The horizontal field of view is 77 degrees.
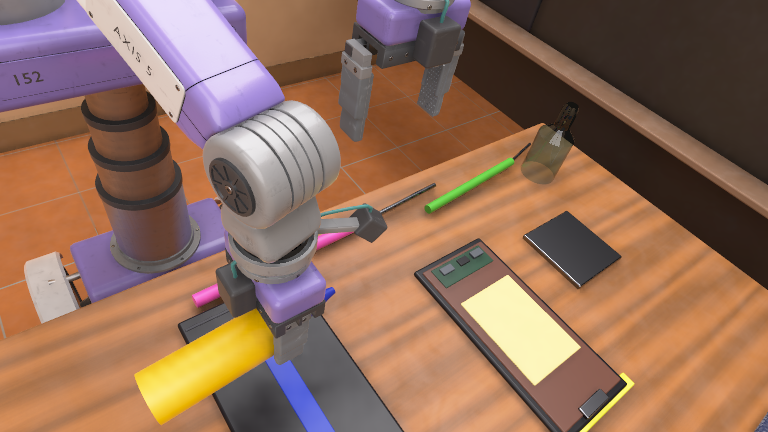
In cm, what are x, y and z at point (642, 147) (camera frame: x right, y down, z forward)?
(61.0, -16.2, 113.3)

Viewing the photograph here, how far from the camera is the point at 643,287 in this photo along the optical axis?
76.8 centimetres

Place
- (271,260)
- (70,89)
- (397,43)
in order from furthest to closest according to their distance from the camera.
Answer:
(70,89), (397,43), (271,260)

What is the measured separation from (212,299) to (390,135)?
1660mm

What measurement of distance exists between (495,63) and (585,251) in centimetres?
78.3

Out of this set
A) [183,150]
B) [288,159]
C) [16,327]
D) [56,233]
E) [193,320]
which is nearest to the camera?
[288,159]

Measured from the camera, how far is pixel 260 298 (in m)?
0.391

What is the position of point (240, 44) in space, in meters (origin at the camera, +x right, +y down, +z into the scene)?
(-0.095, -0.113, 0.317)

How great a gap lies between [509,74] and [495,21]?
6.11 inches

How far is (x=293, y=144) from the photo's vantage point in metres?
0.303

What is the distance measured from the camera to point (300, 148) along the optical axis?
30.5 centimetres

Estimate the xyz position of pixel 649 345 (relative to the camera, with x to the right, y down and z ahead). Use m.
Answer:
(0.383, 0.187, 0.693)

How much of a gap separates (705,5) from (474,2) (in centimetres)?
58.6

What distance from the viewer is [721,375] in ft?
2.224

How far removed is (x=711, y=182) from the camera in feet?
3.411

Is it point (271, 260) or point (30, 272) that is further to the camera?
point (30, 272)

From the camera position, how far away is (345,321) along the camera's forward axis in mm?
639

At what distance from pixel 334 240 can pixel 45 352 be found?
14.71 inches

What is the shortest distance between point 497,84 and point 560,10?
0.281 m

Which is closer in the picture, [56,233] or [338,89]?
[56,233]

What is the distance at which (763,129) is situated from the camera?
0.931 meters

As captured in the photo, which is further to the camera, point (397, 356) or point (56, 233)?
point (56, 233)

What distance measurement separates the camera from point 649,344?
0.694 m
